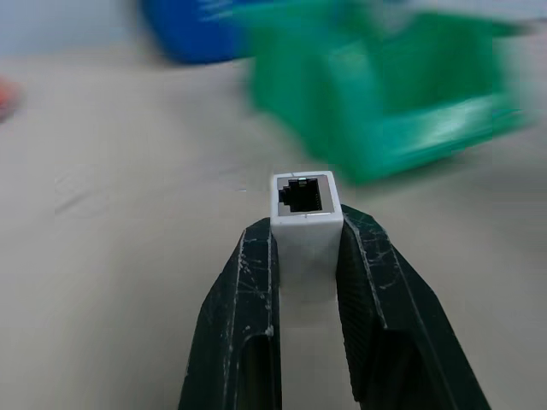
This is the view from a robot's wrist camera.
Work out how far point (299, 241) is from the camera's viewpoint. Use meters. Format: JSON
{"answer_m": 0.084}
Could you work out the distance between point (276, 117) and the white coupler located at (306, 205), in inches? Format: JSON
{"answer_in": 6.4}
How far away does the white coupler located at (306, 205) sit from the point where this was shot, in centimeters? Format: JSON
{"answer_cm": 9.3}
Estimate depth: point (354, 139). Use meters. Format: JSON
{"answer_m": 0.166}
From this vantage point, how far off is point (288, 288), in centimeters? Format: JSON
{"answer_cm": 9.2}
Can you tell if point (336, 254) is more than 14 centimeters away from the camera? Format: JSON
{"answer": false}
